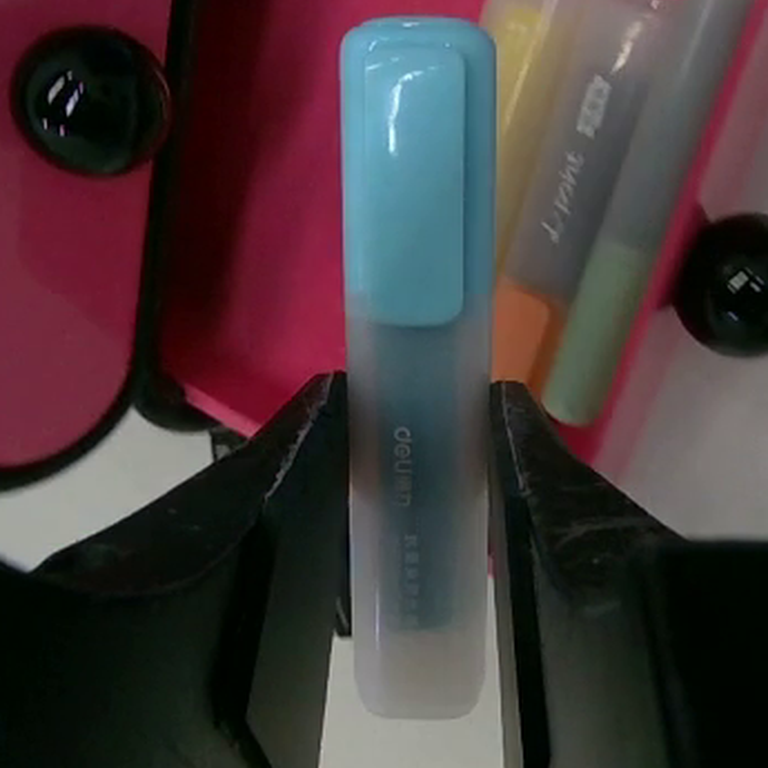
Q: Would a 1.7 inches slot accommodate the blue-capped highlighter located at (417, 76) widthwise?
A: Yes
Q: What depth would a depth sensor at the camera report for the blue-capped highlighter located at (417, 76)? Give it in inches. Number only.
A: 5.0
